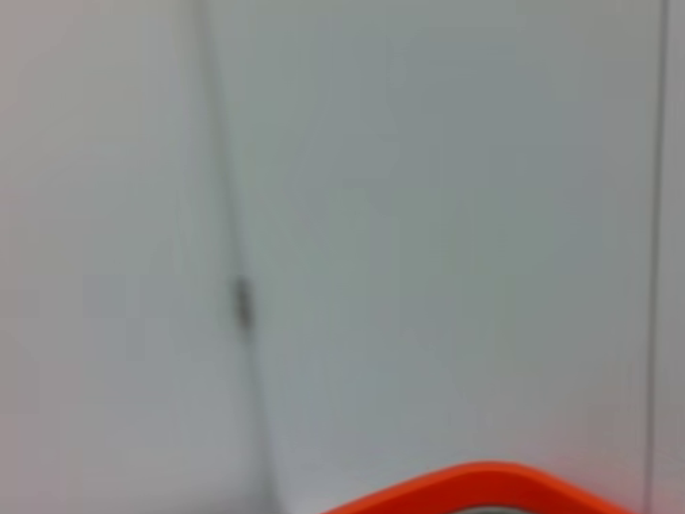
<question>Is it more than 32 centimetres from the camera to point [15, 91]? Yes or no?</question>
<answer>yes</answer>
<question>Is it more than 70 centimetres from the camera to the orange clip located at [492, 488]? Yes or no?</question>
<answer>no</answer>
<question>Is it more than 53 centimetres from the camera to point [65, 436]? Yes or no?</question>
<answer>yes</answer>
<question>Is it more than 30 centimetres from the camera to point [608, 436]? Yes or no?</question>
<answer>yes</answer>
<question>Is it more than 30 centimetres from the camera to point [201, 361]? Yes or no?</question>
<answer>yes</answer>
<question>Is it more than 40 centimetres from the camera to point [107, 10]? Yes or no?</question>
<answer>yes</answer>
<question>If I drew a straight line from point [546, 309] to the orange clip located at [492, 488], how long would it be in cm? Number only.</question>
<answer>10.7</answer>
